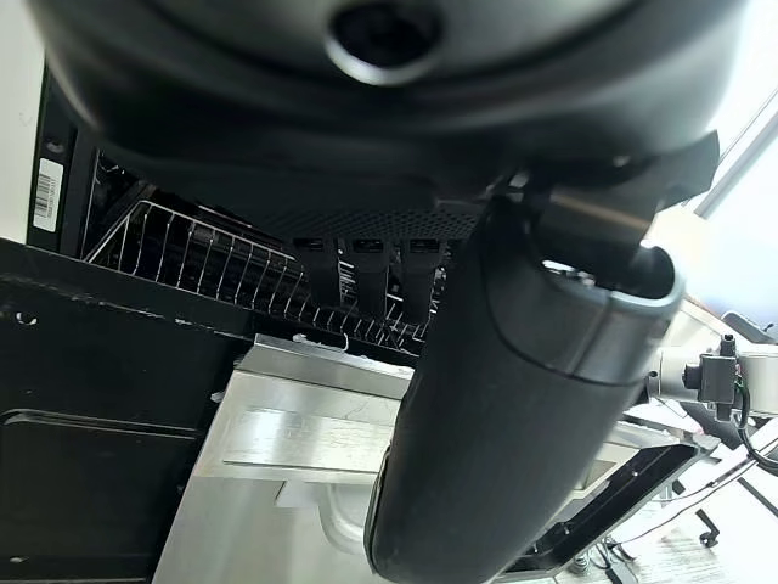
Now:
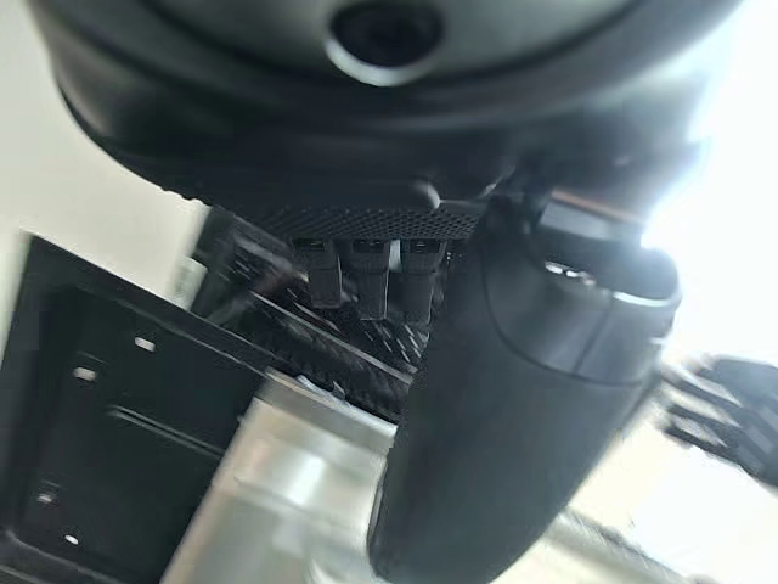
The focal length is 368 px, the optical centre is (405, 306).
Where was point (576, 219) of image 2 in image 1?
moved
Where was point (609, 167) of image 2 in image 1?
on the gripper
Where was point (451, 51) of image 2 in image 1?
on the gripper
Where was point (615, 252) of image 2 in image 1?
moved
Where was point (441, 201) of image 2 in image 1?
on the gripper
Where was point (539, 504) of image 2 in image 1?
on the gripper
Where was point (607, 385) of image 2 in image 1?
on the gripper
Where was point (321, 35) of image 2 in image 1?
on the gripper
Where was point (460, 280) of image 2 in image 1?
on the gripper
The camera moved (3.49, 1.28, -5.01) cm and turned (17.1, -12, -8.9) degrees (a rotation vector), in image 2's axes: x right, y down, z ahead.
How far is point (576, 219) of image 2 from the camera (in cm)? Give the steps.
Same point in image 1: it moved, so can't triangulate
Depth by eye ≈ 6.4 cm
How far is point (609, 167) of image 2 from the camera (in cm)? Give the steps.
Same point in image 1: it moves with the camera, so can't triangulate
Depth by eye ≈ 5.8 cm
